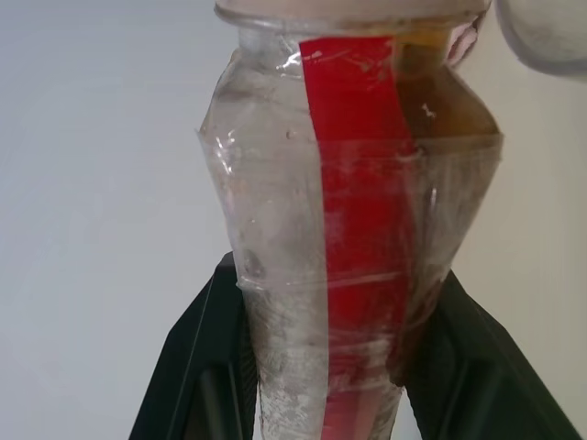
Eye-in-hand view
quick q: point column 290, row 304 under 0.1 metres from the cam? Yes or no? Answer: Yes
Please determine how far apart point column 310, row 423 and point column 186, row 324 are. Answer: 0.035 metres
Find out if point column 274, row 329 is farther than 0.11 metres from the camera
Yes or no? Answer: No
